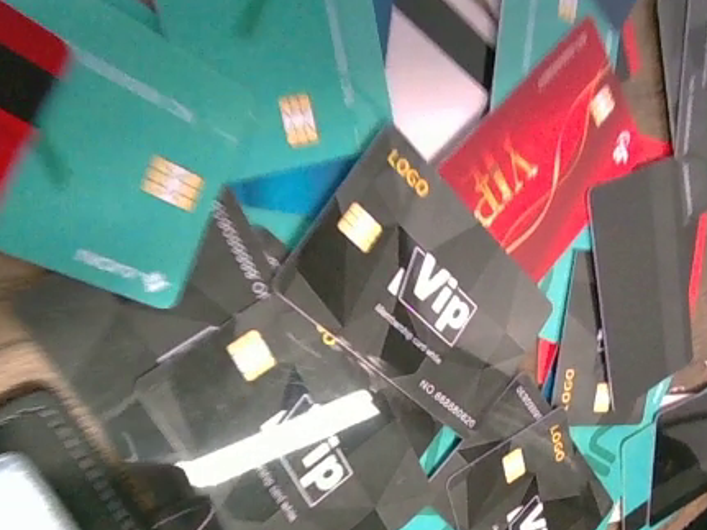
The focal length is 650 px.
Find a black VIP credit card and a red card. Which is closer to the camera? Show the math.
Black VIP credit card: pixel (397, 271), depth ≈ 17.9 cm
Red card: pixel (533, 156), depth ≈ 20.1 cm
Compare the depths: 17.9 < 20.1
Closer to the camera: black VIP credit card
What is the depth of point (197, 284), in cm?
15.0
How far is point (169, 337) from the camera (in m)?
0.149
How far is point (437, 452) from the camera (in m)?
0.202
